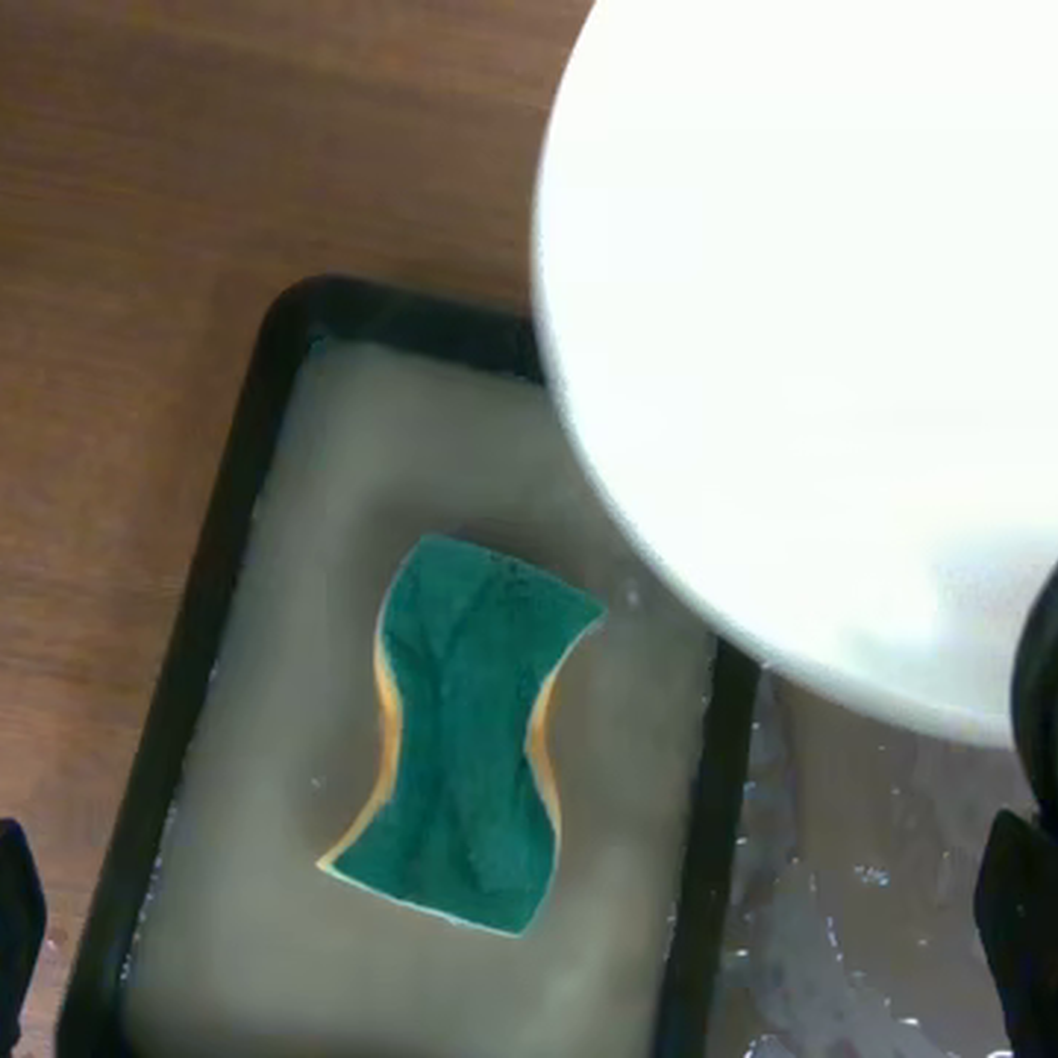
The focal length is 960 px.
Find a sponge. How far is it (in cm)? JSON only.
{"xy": [445, 847], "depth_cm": 29.3}
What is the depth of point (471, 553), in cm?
31.5
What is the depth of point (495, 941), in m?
0.318
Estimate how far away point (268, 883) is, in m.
0.317
